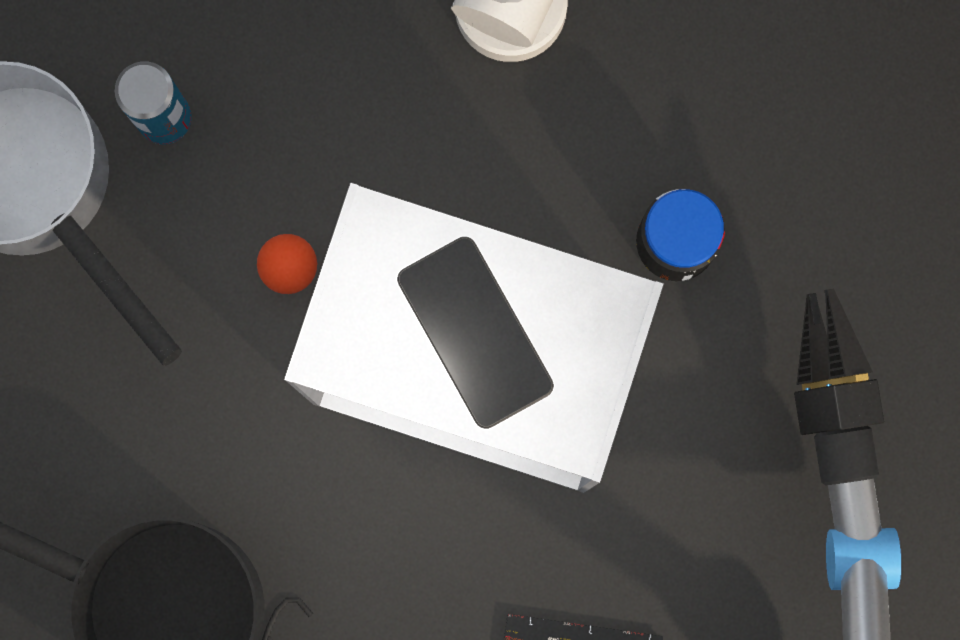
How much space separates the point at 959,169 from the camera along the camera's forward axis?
7.019ft

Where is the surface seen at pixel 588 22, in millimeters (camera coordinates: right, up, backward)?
(105, 287, -2156)

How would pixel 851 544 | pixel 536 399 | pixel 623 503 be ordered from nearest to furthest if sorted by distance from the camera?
pixel 536 399
pixel 851 544
pixel 623 503

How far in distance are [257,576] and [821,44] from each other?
0.740m

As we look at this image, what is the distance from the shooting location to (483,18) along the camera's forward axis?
80.52 inches

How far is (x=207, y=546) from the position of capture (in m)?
2.100

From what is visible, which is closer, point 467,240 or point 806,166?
point 467,240

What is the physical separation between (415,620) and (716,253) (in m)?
0.444

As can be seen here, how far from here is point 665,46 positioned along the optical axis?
2.153m

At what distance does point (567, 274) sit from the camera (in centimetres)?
182.3

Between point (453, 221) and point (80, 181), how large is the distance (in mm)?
477

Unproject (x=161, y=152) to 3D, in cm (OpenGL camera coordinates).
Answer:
(-30.6, 16.1, -214.4)

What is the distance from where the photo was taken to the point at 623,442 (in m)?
2.113

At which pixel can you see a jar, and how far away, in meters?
[680,235], 2.036 meters

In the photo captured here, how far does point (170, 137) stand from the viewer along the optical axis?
2115mm

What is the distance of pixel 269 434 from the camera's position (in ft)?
6.939

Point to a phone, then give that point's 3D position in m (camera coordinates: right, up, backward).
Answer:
(475, 332), at (-0.004, -0.010, -1.810)

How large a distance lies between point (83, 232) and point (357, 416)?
308mm

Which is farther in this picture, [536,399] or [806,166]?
[806,166]
